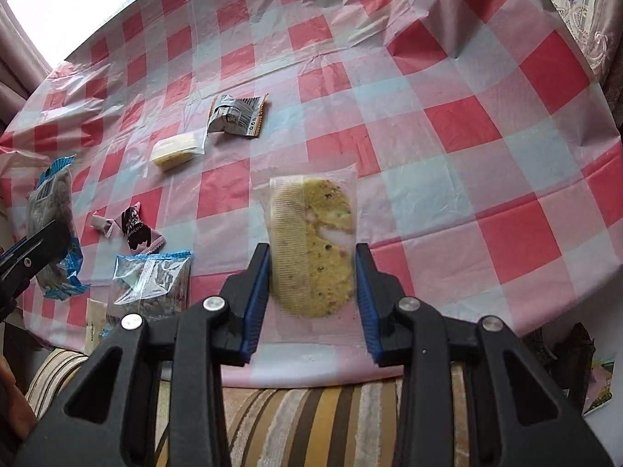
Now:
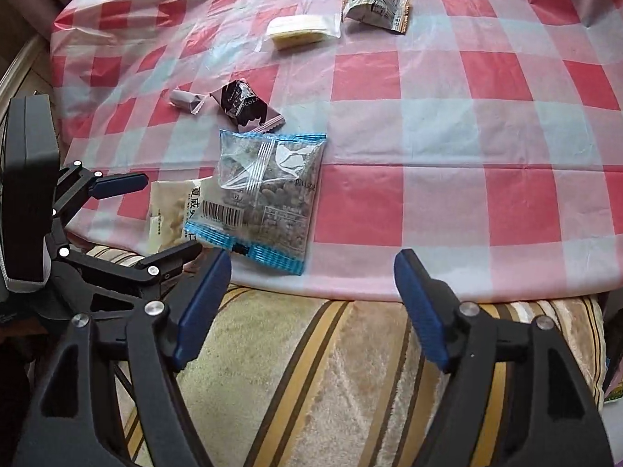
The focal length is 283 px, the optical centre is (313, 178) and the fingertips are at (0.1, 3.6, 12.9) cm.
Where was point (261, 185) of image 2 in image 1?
[141, 300]
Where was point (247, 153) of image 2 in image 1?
[134, 274]
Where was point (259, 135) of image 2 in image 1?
[145, 256]
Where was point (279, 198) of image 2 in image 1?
[156, 309]
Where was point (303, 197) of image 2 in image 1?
[174, 307]
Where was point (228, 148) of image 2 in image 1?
[120, 271]
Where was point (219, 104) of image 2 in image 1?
[121, 229]
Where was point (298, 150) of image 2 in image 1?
[170, 267]
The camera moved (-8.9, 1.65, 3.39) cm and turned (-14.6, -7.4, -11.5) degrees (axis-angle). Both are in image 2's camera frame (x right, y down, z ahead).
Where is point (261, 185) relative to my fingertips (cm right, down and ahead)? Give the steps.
Same point in image 1: (141, 300)
Lens distortion: too large to triangulate
Estimated depth ~ 17.3 cm
Right of the camera = (x - centre x) * depth / focal length = (261 - 313) * 17.3 / 283 = -3.2 cm
Down from the camera = (y - centre y) * depth / focal length = (185 - 178) * 17.3 / 283 = 0.4 cm
From the fingertips = (right, down, depth) - fingertips = (-3.2, 0.4, 17.3) - (0.1, 3.6, 12.9) = (-3.3, -3.2, 4.4) cm
Is that point where the fingertips would close? no
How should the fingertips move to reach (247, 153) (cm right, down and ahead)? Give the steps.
Same point in image 1: (134, 274)
Lens distortion: too large to triangulate
Estimated depth ~ 18.5 cm
Right of the camera = (x - centre x) * depth / focal length = (247 - 313) * 18.5 / 283 = -4.3 cm
Down from the camera = (y - centre y) * depth / focal length = (153 - 178) * 18.5 / 283 = -1.6 cm
From the fingertips = (right, down, depth) - fingertips = (-4.3, -1.6, 18.5) - (0.1, 3.6, 12.9) = (-4.4, -5.2, 5.6) cm
Is that point where the fingertips would close? no
